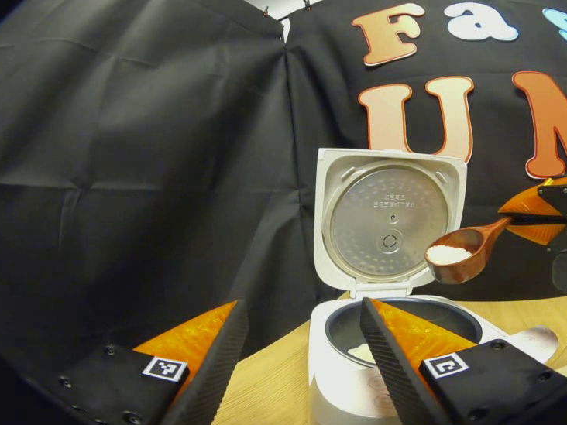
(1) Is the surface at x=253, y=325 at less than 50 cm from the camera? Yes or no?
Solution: no
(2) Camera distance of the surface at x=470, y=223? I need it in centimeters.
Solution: around 49 cm
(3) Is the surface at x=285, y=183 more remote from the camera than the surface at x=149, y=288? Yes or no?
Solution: yes
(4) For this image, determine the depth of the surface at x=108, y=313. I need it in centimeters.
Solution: around 44 cm
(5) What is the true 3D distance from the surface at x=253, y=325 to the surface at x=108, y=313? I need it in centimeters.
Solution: around 43 cm
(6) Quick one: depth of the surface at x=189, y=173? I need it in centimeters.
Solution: around 60 cm
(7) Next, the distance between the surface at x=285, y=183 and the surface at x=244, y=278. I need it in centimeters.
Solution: around 37 cm
